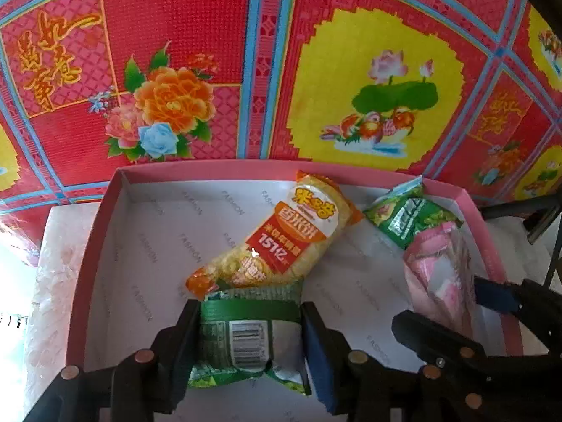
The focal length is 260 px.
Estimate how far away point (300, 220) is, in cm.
13.8
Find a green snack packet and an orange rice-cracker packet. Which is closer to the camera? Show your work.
Green snack packet: at (402, 213), depth ≈ 15.1 cm
Orange rice-cracker packet: at (285, 247), depth ≈ 13.0 cm
Compare the depths: 13.0 < 15.1
Answer: orange rice-cracker packet
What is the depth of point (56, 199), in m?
0.158
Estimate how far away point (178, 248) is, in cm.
14.8
